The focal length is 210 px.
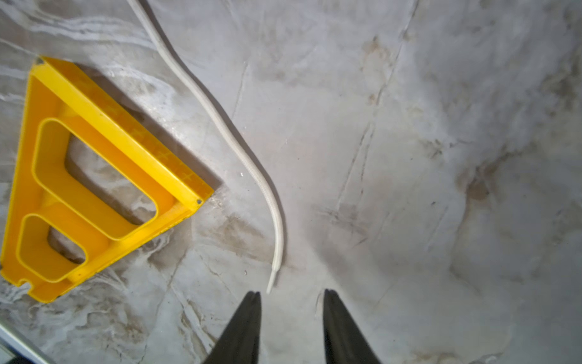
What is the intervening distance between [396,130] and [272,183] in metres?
0.074

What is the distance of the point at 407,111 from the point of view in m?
0.113

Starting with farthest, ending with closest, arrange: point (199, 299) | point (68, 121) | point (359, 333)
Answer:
1. point (199, 299)
2. point (68, 121)
3. point (359, 333)

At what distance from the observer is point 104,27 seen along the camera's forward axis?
0.106 m

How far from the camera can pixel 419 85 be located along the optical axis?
109mm

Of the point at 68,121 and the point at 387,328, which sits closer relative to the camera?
the point at 68,121

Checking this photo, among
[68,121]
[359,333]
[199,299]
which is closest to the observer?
[359,333]

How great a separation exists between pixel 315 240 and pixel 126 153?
0.370 feet

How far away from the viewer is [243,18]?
0.103 metres

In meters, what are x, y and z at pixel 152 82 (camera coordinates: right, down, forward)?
(-0.073, -0.049, 0.112)

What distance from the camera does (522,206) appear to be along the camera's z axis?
4.96 inches

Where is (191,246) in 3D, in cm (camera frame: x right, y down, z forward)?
(-6.4, 3.9, 13.9)

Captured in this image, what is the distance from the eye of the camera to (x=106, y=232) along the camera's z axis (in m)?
0.120

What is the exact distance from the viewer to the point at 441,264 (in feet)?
0.455

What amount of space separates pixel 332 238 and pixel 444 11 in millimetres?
123

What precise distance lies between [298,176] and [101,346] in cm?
19.7

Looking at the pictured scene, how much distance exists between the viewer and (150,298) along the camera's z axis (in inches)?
5.97

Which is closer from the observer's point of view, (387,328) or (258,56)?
(258,56)

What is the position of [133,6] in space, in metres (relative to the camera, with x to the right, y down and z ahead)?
(-0.076, -0.079, 0.103)

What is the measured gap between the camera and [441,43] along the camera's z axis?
0.340ft

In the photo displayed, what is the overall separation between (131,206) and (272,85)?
109 mm

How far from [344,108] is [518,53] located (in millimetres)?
88

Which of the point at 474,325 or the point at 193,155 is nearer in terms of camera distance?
the point at 193,155
